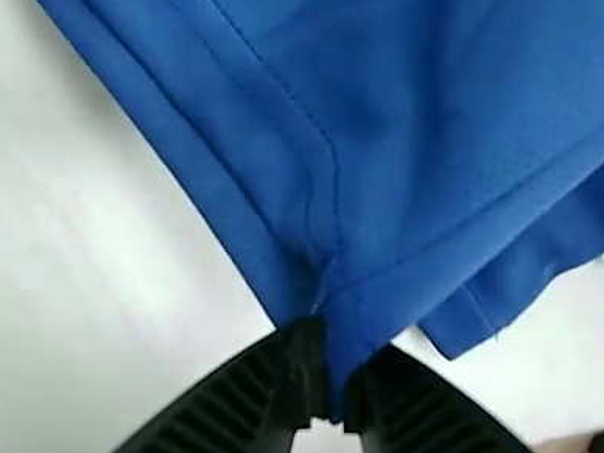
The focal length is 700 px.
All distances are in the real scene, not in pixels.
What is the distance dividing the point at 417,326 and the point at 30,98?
0.388 feet

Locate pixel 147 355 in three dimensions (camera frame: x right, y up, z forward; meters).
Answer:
(-0.047, -0.039, 0.220)

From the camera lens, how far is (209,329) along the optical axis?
0.702ft

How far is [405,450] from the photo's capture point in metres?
0.098

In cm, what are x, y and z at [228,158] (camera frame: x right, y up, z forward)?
(-1.7, 1.6, 16.8)

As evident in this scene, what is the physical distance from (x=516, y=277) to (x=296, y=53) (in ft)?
0.279

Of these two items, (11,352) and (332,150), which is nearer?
(332,150)

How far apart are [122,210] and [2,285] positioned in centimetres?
4.4

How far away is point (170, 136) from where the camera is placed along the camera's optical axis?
6.63 inches

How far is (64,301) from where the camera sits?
0.688ft

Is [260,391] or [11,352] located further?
[11,352]

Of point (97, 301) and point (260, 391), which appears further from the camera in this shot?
point (97, 301)

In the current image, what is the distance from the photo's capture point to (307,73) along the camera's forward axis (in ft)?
0.529

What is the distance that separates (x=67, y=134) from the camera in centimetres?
18.4

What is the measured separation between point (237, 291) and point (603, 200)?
0.105 metres

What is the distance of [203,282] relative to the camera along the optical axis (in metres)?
0.205

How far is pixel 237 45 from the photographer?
16.3 centimetres

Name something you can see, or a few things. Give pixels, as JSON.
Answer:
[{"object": "blue shirt", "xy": [495, 55]}]
